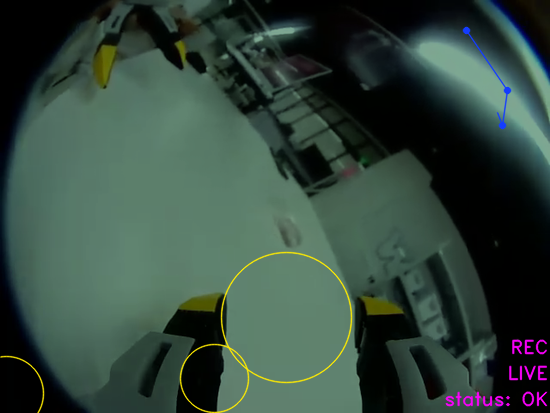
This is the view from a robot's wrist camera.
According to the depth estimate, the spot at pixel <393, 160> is 263.6 centimetres from the camera.
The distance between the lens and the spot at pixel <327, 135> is 409.3 centimetres.
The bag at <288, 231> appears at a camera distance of 41.8 centimetres.
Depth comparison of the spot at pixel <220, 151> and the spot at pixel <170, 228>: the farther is the spot at pixel <220, 151>.
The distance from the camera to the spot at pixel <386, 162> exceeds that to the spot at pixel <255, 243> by 239.6 centimetres.
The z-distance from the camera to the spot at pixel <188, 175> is 20.1 centimetres.
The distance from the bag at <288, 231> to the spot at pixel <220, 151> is 22.9 centimetres.
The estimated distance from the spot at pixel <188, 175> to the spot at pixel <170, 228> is 8.5 centimetres.
